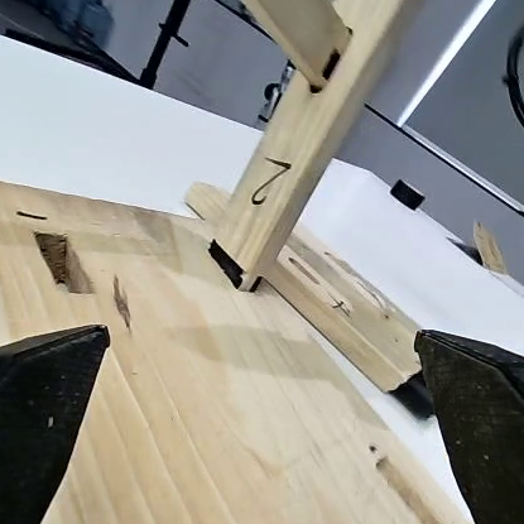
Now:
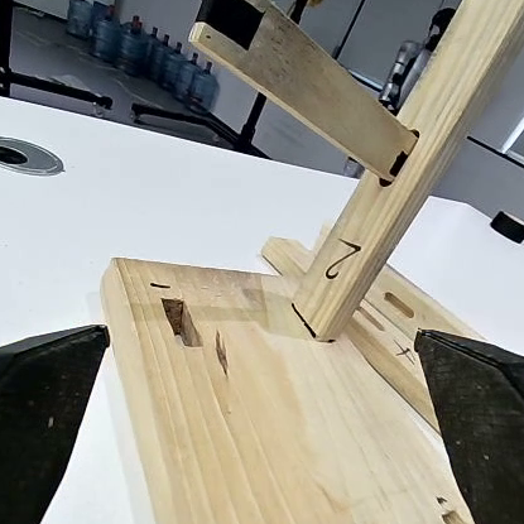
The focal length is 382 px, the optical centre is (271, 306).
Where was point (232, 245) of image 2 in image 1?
[145, 186]
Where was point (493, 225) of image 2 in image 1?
[392, 192]
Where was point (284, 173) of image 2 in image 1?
[197, 118]
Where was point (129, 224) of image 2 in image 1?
[13, 149]
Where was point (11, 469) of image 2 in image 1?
on the gripper
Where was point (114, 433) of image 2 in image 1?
hidden
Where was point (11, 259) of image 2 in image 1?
out of view
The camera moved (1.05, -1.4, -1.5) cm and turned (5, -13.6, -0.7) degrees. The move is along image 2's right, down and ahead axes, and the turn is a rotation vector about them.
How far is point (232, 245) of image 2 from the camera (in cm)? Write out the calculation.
Same point in image 1: (145, 186)
Lens distortion: small
With the camera's turn undone = (145, 186) rotated by (-5, 13.6, 0.7) degrees = (243, 226)
Disparity in y = 226 - 245 = -19 px
Pixels from centre = 226 - 306 = -80 px
Depth = (focal length × move down - pixels from centre × move ahead) / disparity = (382 × (-1.4) - (-80) × (-1.5)) / (-19) = (-534.8 - 120) / (-19) = -654.8 / (-19) = 34.5 cm
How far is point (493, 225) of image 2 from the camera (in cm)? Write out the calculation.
Same point in image 1: (392, 192)
Lens distortion: small
With the camera's turn undone = (392, 192) rotated by (-5, 13.6, 0.7) degrees = (499, 219)
Disparity in x = 499 - 493 = 6 px, too small to triangulate
Depth by eye ≈ 109.5 cm
